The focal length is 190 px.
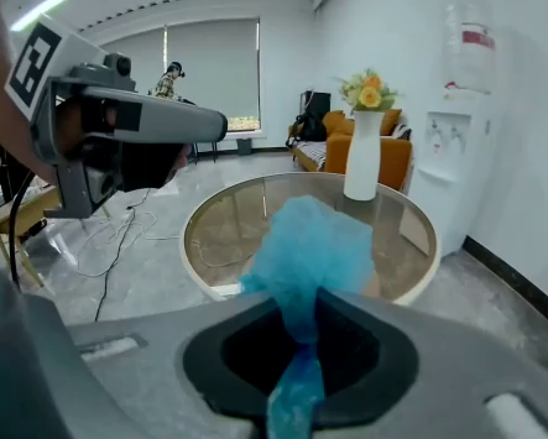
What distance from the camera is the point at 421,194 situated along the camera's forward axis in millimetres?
791

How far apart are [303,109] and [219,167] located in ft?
5.294

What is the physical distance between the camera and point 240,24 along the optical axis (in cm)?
231.0

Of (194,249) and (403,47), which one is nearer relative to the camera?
(194,249)

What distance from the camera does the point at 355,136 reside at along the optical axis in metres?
0.418

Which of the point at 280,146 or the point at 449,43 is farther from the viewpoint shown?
the point at 280,146

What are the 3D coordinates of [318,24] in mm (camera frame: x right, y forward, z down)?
(638, 2202, -3468)

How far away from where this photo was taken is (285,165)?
2675 millimetres

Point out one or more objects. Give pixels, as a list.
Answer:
- blue wad (304,246)

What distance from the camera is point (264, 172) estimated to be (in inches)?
93.97

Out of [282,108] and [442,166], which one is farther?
[282,108]

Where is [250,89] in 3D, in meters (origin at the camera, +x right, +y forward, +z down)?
(-0.517, 2.982, -2.362)

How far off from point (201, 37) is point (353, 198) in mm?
4010

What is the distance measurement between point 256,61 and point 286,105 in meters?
1.010

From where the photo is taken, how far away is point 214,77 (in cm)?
281.7

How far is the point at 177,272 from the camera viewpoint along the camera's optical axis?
3.020 ft

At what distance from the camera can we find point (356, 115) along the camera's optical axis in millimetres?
385

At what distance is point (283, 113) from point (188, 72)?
1.959m
